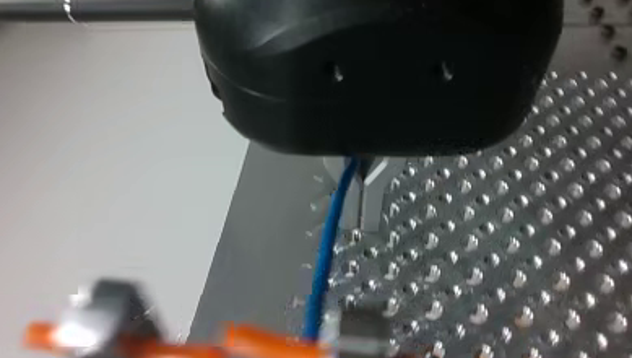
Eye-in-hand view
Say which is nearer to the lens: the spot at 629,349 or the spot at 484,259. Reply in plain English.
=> Pretty sure it's the spot at 629,349.
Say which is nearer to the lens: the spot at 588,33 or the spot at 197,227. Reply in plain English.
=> Pretty sure it's the spot at 197,227.
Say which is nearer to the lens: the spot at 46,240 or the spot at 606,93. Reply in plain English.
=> Pretty sure it's the spot at 46,240.
